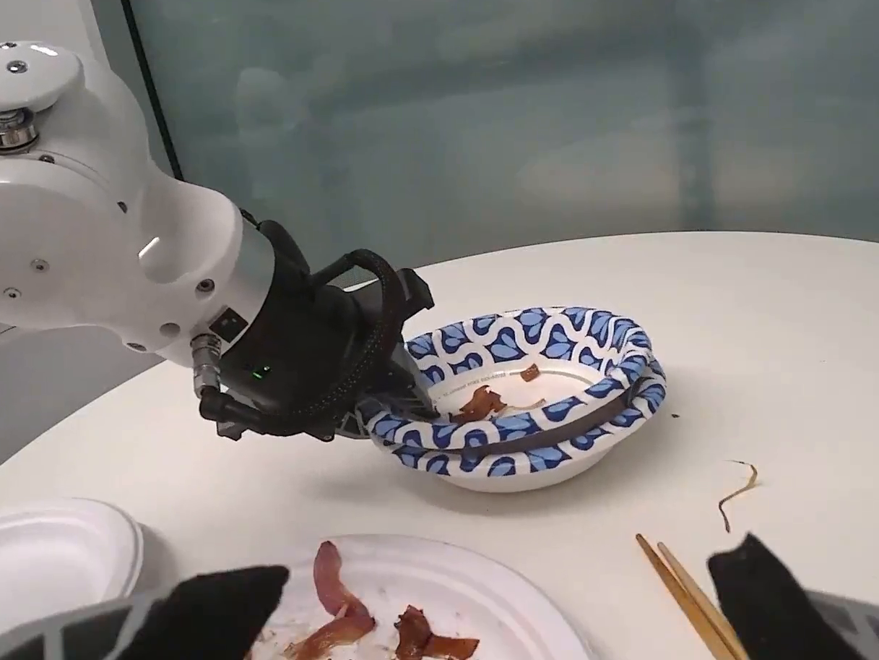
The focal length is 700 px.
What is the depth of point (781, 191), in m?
0.801
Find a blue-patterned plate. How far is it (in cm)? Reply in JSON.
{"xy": [557, 434], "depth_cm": 35.6}
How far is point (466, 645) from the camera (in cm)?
30.1
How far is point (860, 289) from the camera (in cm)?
57.1
